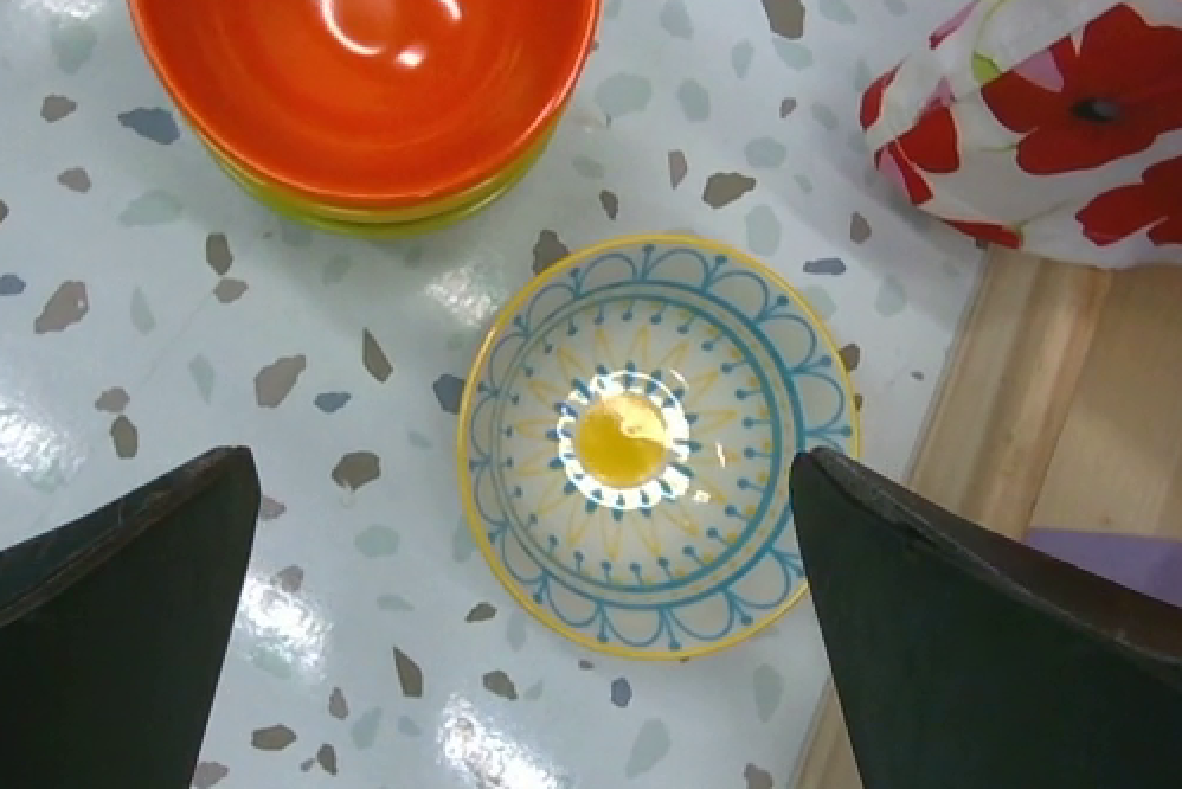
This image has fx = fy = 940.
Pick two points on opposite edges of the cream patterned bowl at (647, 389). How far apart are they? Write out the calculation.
Physical size ≈ 12.3 cm
Edge pixels: (576, 641), (727, 247)
Apparent size = sqrt((727 - 576)^2 + (641 - 247)^2) = 422 px
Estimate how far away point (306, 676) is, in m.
0.30
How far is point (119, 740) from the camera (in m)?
0.10
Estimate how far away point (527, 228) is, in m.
0.32
